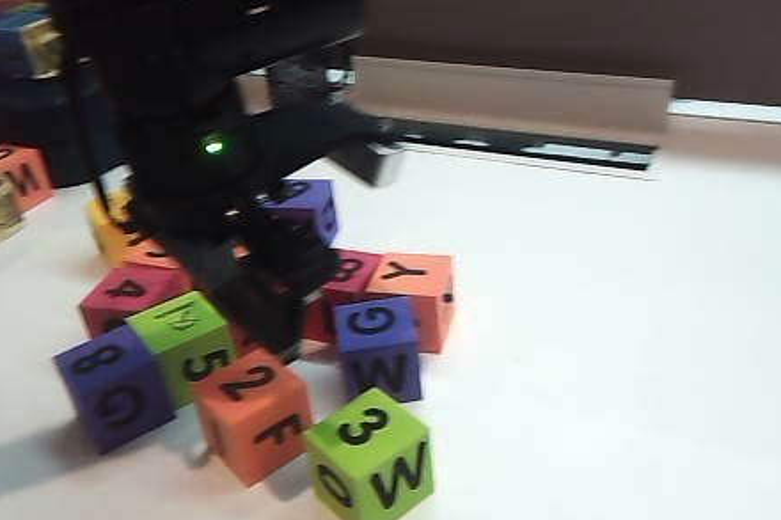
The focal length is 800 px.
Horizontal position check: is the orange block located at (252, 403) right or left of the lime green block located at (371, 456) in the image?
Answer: left
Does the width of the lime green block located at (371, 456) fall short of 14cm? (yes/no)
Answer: Yes
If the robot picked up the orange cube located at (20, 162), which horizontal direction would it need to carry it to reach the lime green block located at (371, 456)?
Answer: right
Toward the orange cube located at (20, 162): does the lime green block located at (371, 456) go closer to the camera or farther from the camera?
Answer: farther
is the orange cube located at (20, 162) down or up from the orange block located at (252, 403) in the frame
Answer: up
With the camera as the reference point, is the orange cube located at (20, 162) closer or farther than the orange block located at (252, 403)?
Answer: farther
